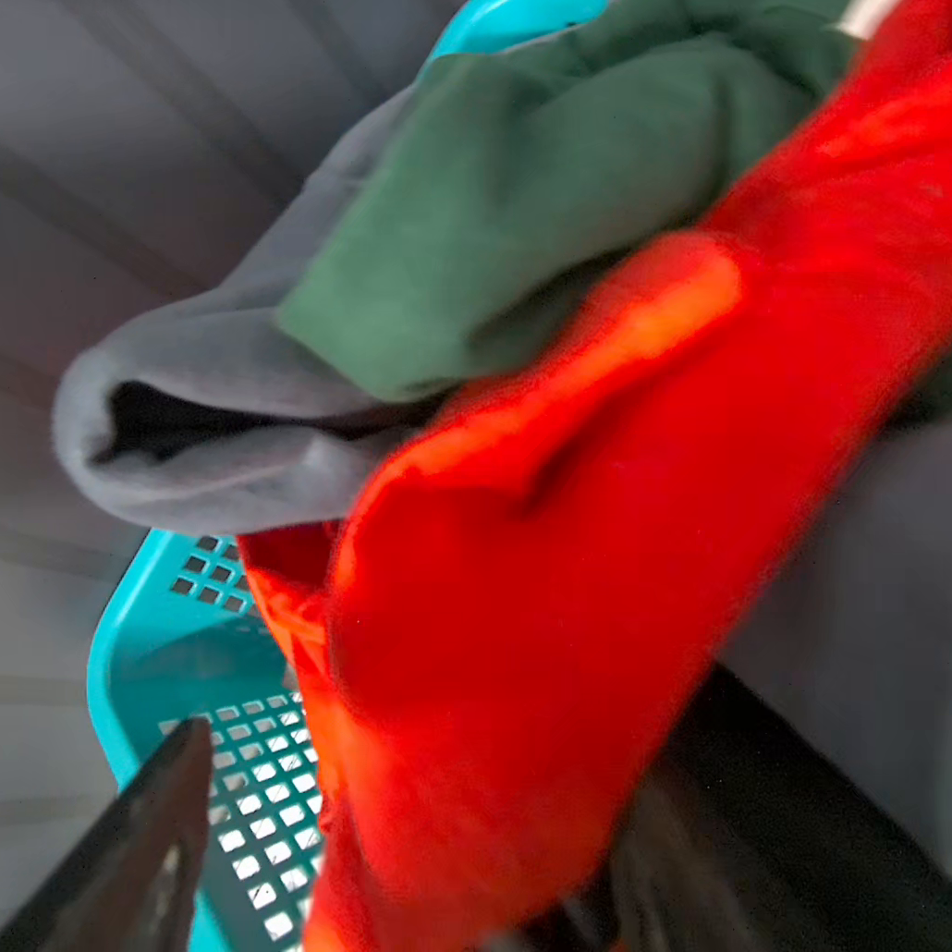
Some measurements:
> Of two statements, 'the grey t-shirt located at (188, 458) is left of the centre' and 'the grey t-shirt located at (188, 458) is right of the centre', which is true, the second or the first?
the first
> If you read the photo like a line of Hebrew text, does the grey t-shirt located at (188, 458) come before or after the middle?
after
